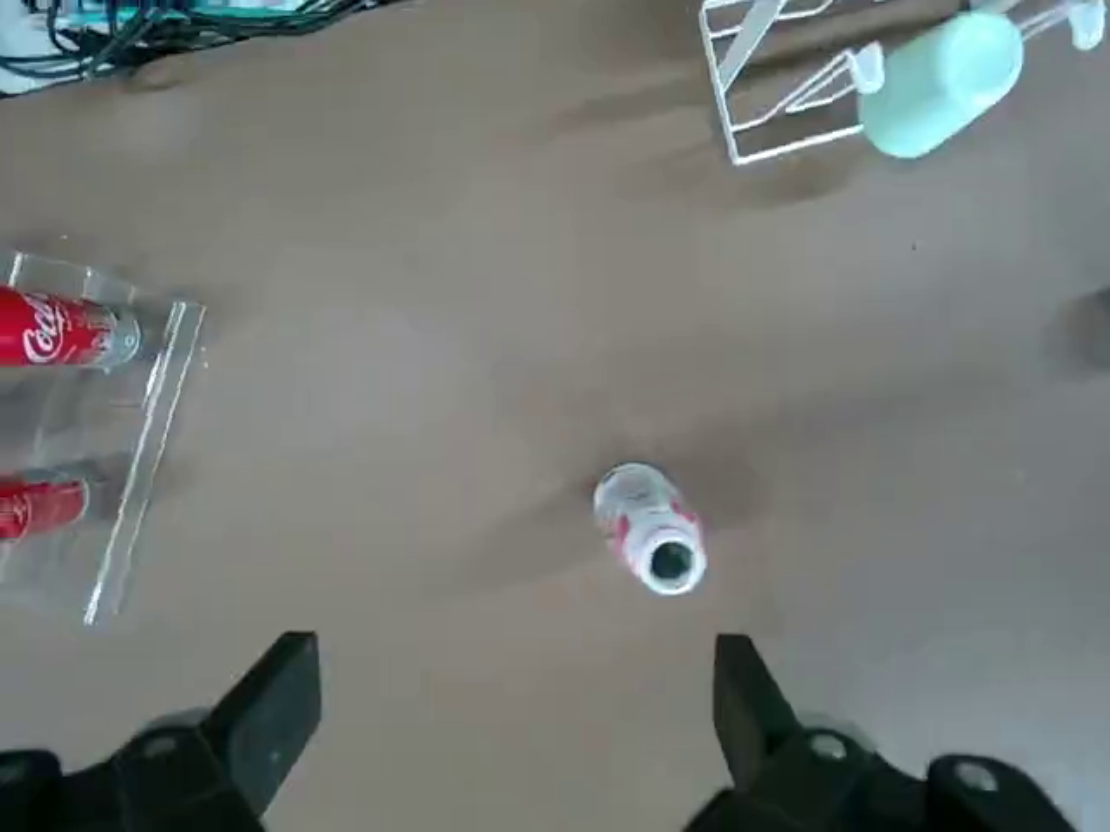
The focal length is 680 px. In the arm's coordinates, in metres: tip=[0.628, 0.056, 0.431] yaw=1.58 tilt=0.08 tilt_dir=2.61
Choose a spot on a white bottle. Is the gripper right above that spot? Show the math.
White bottle: pixel (642, 512)
Going straight down, the gripper lands at: (535, 455)
Offset right in the picture ≈ 0.071 m
Offset up in the picture ≈ -0.022 m
Picture right, in the arm's axes = (cos(yaw), sin(yaw)) = (cos(1.58), sin(1.58)) = (-0.009, 1.000)
Picture up, in the arm's axes = (-sin(yaw), cos(yaw)) = (-1.000, -0.009)
Move = offset right × picture right + offset up × picture up = 0.071 × (-0.009, 1.000) + (-0.022) × (-1.000, -0.009) = (0.021, 0.071) m
Goal = tip + move = (0.628, 0.056) + (0.021, 0.071) = (0.649, 0.127) m
Distance to move = √(0.021² + 0.071²) = 0.074 m
Lined up (within 0.02 m)? 0.074 ≥ 0.02, so no
